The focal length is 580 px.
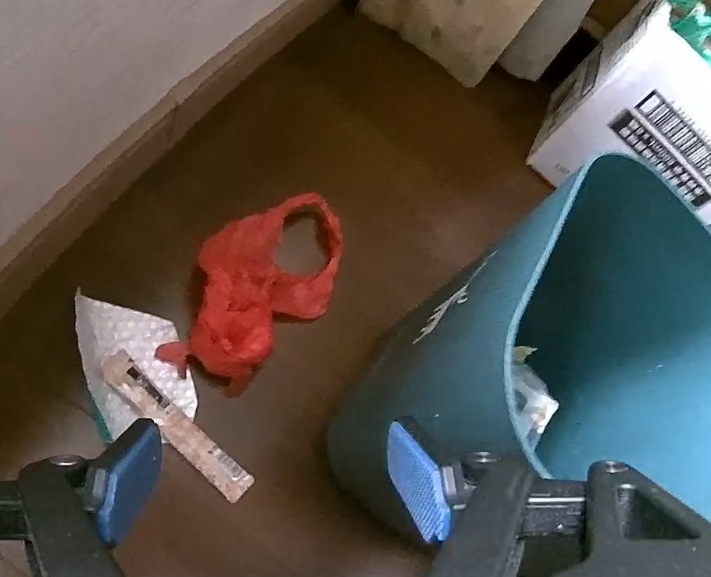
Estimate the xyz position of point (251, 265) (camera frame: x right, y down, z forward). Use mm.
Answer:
(-85, -19, 472)

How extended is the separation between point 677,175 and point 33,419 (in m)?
0.68

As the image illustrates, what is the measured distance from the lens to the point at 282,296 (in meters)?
0.48

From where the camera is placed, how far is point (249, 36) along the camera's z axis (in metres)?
0.50

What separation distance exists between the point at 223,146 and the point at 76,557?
19.67 inches

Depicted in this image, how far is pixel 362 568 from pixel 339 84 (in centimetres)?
48.4

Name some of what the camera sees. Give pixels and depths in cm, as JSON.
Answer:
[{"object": "red bag", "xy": [258, 293], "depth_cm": 46.0}]

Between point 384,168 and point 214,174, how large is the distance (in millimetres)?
177

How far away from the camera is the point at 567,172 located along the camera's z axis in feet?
2.15

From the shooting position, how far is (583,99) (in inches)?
23.09

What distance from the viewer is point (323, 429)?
458mm

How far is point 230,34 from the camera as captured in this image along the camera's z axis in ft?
1.55

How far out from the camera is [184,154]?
0.50 meters

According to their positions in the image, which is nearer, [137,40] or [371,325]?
[137,40]

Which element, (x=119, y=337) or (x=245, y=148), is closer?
(x=119, y=337)

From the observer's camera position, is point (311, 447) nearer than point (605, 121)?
Yes

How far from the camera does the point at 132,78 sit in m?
0.37

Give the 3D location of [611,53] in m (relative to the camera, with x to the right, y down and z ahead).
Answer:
(0.303, -0.266, 0.584)
